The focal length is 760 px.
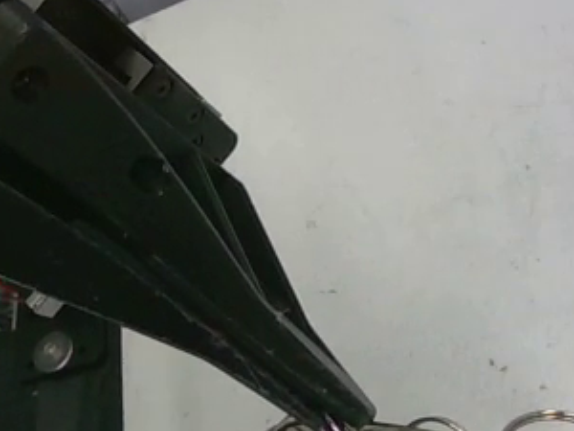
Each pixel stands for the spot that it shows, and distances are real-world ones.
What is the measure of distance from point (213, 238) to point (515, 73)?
0.38 m

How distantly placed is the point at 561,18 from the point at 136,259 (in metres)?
0.42

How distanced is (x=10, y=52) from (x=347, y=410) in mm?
113

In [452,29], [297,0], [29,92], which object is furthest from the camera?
[297,0]

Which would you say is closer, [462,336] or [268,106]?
[462,336]

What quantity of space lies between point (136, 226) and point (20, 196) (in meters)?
0.03

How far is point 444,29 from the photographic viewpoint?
21.18 inches

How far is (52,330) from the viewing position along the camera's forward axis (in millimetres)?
494

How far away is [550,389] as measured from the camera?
0.38m

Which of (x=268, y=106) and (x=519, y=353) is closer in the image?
(x=519, y=353)

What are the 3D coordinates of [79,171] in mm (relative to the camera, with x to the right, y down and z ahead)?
(-42, -9, 149)

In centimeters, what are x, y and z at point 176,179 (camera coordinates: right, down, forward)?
(-2.3, -0.8, 15.8)

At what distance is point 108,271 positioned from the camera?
0.529 feet

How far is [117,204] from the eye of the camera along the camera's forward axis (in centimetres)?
15.5

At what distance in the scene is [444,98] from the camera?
505 millimetres

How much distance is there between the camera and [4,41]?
0.13 m

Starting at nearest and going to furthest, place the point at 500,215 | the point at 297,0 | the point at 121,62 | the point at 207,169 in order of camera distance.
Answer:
the point at 121,62 < the point at 207,169 < the point at 500,215 < the point at 297,0

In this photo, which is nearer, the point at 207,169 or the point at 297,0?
the point at 207,169

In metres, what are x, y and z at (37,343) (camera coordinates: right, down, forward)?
(-0.168, 0.087, 0.489)

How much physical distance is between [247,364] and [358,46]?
0.41 meters

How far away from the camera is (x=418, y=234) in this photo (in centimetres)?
45.5

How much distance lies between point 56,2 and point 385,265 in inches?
12.51

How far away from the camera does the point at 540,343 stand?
39.8 cm
